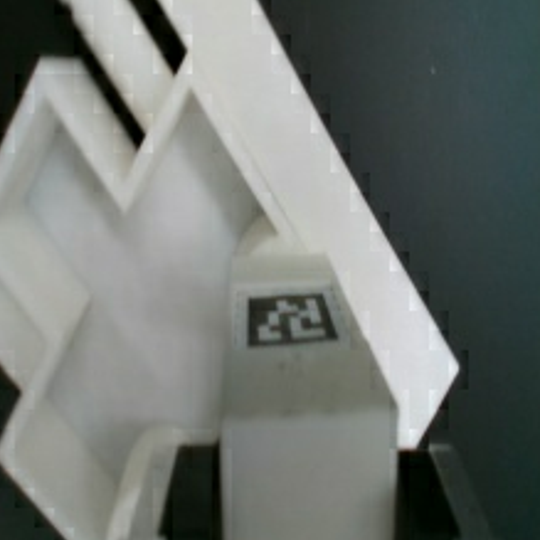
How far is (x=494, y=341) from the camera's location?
6.86 inches

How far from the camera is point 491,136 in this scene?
0.160 m

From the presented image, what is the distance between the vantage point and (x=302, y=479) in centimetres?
6.8

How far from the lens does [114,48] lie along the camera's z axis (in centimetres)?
12.8

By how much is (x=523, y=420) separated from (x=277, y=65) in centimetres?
15.2

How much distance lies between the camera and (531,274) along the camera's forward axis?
17.1 cm

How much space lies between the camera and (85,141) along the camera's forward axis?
122 mm

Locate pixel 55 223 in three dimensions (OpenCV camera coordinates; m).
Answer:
(-0.082, -0.010, 0.150)

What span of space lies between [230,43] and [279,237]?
0.125ft

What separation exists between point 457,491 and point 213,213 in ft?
0.345

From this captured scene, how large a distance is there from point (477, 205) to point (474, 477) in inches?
2.90

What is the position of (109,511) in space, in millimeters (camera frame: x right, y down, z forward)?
(-64, 54, 158)

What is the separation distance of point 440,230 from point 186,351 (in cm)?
11.0

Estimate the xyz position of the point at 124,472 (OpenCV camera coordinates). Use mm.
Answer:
(-59, 46, 161)

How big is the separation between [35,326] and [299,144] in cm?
10.0

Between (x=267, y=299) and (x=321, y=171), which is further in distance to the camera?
(x=321, y=171)

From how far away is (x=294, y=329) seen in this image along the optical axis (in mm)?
86

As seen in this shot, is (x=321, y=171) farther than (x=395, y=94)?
No

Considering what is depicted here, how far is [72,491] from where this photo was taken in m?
0.149

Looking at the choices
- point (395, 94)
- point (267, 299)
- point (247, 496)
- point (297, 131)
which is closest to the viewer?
point (247, 496)

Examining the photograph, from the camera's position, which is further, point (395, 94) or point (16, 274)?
point (395, 94)

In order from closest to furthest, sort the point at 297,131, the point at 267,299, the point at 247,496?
the point at 247,496 → the point at 267,299 → the point at 297,131

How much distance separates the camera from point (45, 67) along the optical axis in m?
0.120
